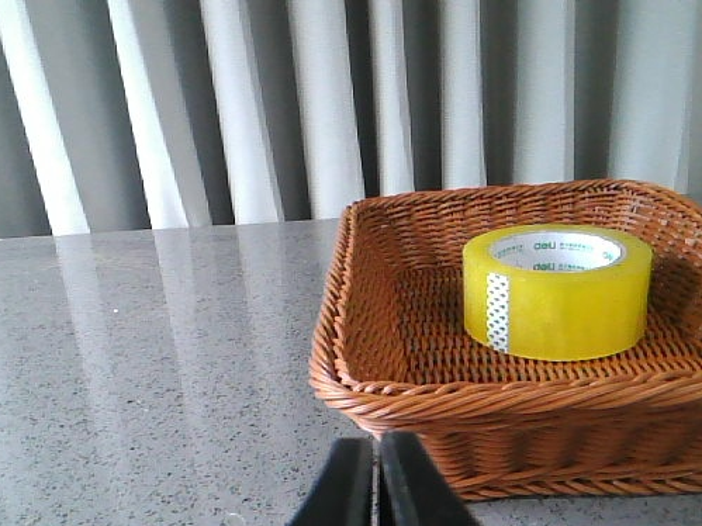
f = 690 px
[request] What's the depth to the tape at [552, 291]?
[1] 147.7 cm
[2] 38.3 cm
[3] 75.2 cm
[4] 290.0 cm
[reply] 2
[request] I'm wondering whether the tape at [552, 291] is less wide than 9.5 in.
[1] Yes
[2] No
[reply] 1
